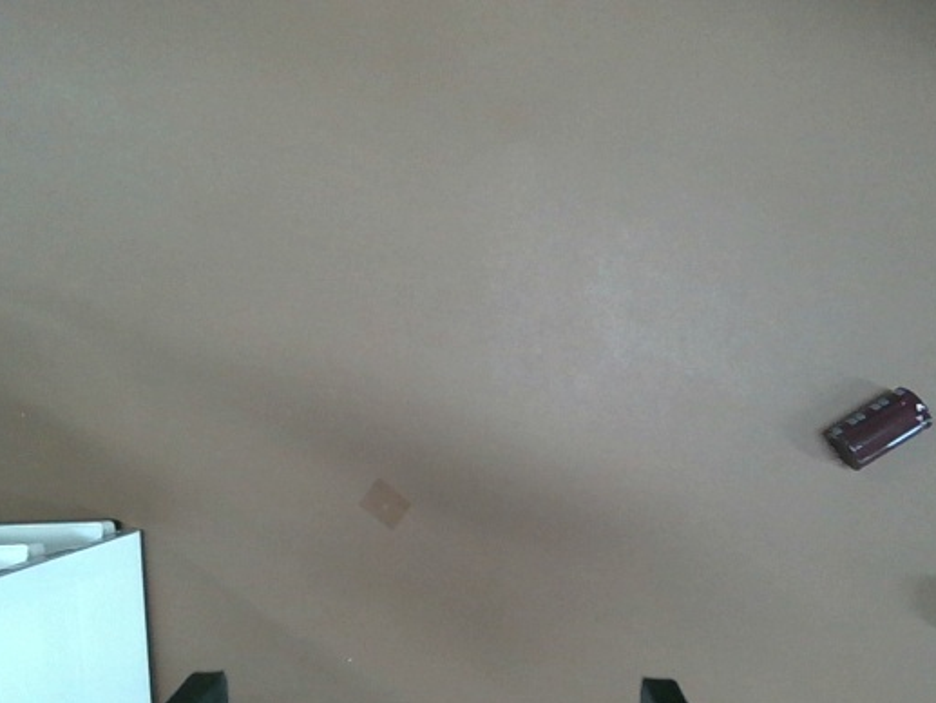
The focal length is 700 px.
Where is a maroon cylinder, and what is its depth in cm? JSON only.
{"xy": [877, 426], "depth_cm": 42.3}
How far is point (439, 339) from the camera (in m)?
0.47
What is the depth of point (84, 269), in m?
0.49
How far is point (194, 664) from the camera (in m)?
0.51
